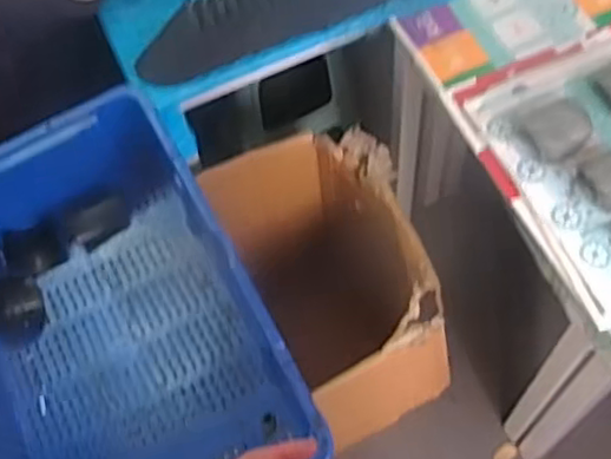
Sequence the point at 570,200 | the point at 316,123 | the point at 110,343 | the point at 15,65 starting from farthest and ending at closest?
1. the point at 316,123
2. the point at 15,65
3. the point at 110,343
4. the point at 570,200

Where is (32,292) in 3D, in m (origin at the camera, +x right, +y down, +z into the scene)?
(-0.453, 0.104, 1.225)

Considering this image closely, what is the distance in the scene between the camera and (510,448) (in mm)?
1680

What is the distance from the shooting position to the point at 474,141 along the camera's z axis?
1.14 meters

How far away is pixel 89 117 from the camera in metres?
1.19

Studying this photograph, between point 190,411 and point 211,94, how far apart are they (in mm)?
507

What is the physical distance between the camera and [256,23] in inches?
47.83

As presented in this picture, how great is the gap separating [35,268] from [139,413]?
31.5 centimetres

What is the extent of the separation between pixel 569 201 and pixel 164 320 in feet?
2.08

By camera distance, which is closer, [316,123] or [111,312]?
[111,312]

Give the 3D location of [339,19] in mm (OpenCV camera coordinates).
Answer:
(53, -344, 1269)

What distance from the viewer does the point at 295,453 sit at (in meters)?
0.54

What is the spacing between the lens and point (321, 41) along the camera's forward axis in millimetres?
1285

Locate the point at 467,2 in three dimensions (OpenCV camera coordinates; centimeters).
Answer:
(26.4, -36.8, 127.2)

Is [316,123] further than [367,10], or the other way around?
[316,123]

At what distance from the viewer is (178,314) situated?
3.956ft

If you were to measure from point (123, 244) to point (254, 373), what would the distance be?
0.33 m

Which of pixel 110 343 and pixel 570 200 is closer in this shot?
pixel 570 200

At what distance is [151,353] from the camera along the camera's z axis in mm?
1168

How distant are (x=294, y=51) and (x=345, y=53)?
68.4cm

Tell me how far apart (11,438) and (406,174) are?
0.92 meters

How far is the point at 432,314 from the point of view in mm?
1194

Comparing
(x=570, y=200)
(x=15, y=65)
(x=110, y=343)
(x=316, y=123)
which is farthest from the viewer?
(x=316, y=123)
